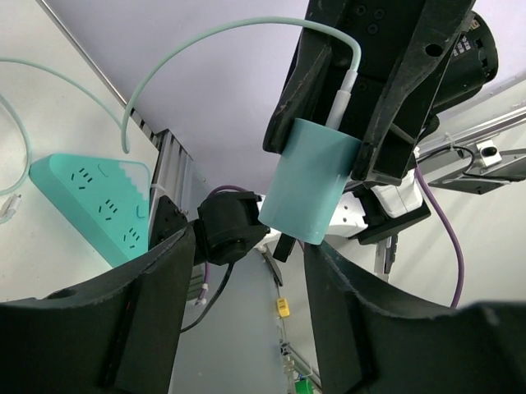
Input: Need the teal adapter near (x=308, y=185)'s length. Round it.
Output: That's around 4 cm.
Input: For the teal adapter near (x=308, y=185), is its width over 1 cm?
Output: yes
Input: Which is more close to camera, the teal adapter near (x=308, y=185) or the teal strip near (x=94, y=209)?
Output: The teal adapter, it seems.
